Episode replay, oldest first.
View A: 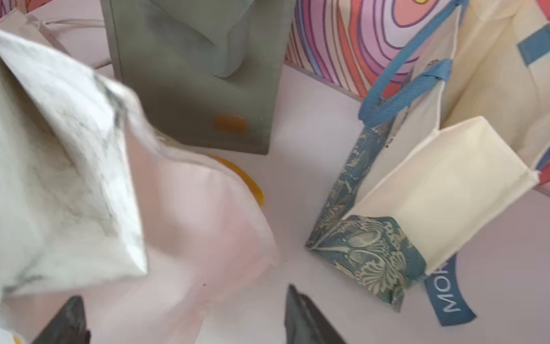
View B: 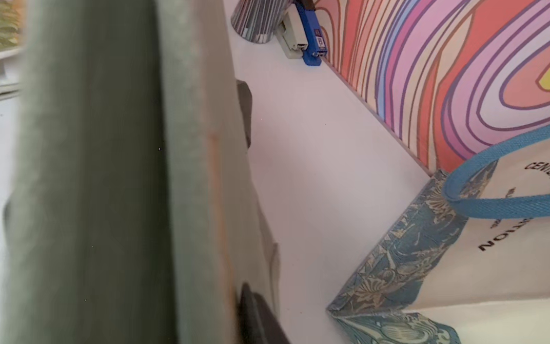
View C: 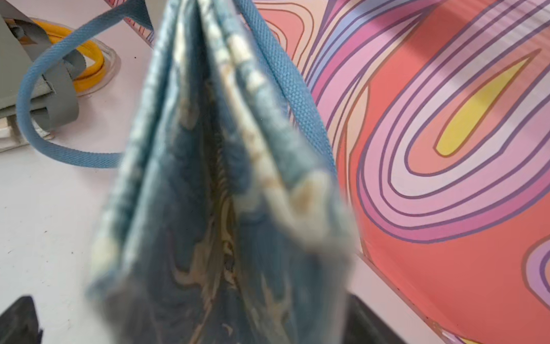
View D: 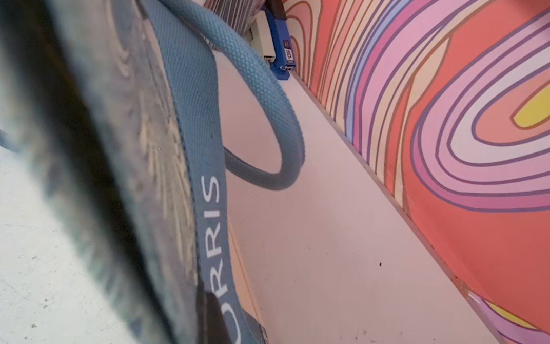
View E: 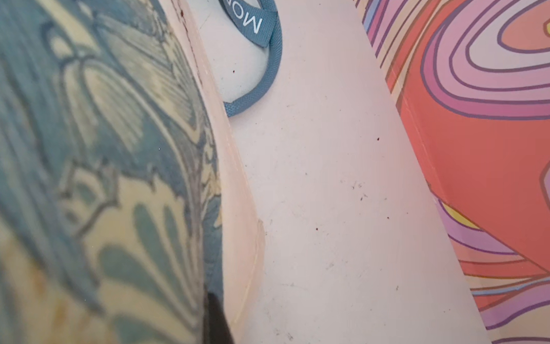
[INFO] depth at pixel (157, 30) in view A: 41.1 cm
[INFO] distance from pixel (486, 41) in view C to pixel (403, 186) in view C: 20.6 cm
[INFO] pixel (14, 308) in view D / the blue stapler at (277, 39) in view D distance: 48.9 cm
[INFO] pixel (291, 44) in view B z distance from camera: 61.8 cm
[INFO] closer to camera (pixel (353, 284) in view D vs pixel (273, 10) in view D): pixel (353, 284) in view D
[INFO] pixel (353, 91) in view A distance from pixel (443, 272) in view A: 33.7 cm
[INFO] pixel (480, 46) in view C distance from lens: 47.9 cm
